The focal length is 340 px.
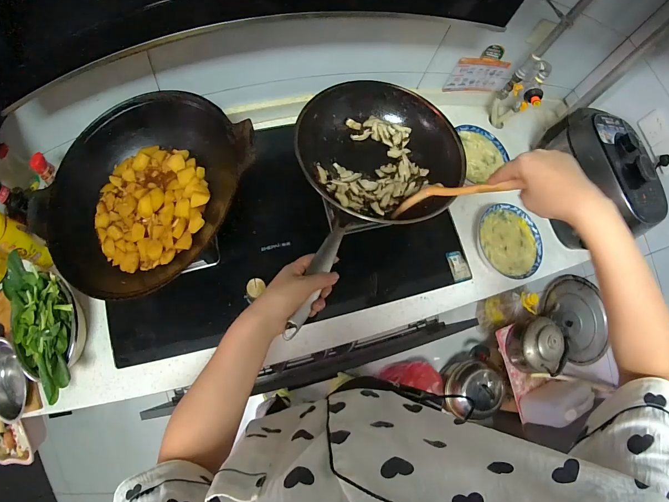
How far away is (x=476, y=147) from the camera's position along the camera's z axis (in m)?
0.745

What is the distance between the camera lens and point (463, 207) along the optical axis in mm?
744

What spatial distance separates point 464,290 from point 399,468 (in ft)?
1.732

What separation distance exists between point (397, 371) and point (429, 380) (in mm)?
136

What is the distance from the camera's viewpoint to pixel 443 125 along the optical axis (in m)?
0.626

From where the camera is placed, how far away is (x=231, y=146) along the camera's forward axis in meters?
0.512

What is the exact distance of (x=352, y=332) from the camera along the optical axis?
63.0cm

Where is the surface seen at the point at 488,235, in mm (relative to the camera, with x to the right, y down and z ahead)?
(331, -38, 685)

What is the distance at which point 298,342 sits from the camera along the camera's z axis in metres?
0.620

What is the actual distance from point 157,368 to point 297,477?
46.3cm

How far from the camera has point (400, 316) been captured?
0.643 meters

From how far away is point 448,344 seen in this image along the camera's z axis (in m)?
1.376

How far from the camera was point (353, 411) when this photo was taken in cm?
34.0

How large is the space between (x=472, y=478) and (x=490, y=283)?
55.5 cm

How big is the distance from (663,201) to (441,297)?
0.629 m

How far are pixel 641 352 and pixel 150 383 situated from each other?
73.3cm

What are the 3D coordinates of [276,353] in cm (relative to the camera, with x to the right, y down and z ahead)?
(-11.1, 18.9, 60.9)

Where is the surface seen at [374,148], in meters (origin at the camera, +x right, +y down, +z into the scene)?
(0.077, -0.206, 0.658)
